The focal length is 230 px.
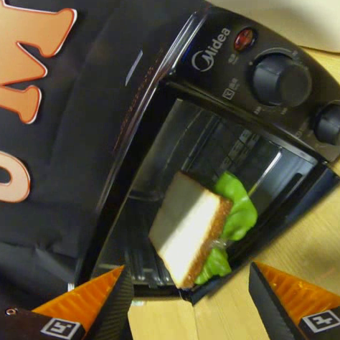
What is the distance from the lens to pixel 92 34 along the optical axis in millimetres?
435

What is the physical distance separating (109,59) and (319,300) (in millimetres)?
593

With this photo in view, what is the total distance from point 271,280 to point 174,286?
177 mm

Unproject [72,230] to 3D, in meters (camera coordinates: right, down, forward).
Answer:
(-0.401, 0.281, 0.877)

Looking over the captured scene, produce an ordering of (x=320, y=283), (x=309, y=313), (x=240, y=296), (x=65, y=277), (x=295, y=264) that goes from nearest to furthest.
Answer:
(x=309, y=313) → (x=320, y=283) → (x=295, y=264) → (x=240, y=296) → (x=65, y=277)

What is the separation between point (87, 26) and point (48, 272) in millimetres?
1022

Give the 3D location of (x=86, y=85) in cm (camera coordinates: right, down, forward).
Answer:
(-20.8, -23.8, 51.8)

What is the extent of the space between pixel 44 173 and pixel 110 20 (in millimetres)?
538

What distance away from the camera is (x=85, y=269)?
0.668ft

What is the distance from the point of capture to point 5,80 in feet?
1.459

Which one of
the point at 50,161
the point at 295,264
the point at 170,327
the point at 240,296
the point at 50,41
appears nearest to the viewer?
the point at 295,264

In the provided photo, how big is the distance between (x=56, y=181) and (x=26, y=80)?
378mm

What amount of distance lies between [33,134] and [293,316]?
690 millimetres

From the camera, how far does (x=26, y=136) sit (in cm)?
57.1

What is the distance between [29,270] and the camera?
2.604 ft

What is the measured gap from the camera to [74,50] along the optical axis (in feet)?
1.482

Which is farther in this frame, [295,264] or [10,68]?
[10,68]

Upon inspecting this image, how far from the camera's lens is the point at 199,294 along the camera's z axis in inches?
9.80

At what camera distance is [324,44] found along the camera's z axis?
203 mm

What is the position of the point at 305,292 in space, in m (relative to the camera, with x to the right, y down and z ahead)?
(0.068, 0.072, 0.090)

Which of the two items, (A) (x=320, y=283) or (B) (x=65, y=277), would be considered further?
(B) (x=65, y=277)

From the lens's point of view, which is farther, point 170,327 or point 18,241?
point 18,241

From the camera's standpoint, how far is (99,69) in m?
0.500
